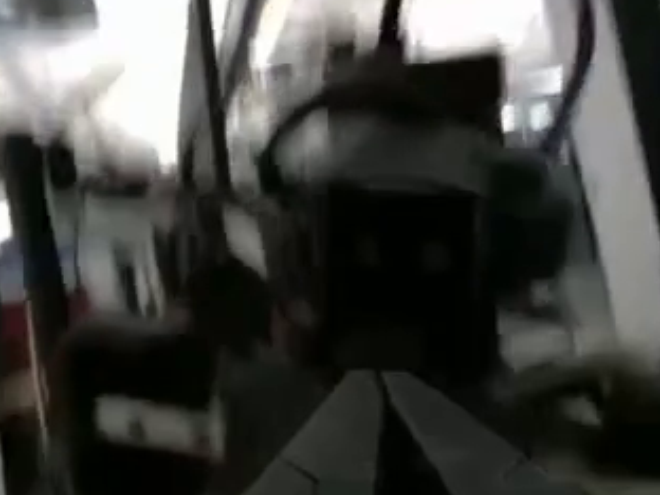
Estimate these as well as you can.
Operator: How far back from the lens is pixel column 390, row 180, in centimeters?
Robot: Approx. 19.0 centimeters.
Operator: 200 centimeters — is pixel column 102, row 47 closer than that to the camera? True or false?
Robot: False.
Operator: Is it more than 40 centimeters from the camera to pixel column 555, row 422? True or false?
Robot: False.
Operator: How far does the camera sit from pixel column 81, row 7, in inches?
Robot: Approx. 129.3 inches.
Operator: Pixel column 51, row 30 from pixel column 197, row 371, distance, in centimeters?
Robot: Approx. 352.8 centimeters.
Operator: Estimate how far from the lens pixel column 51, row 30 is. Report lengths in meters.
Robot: Approx. 3.300 meters.
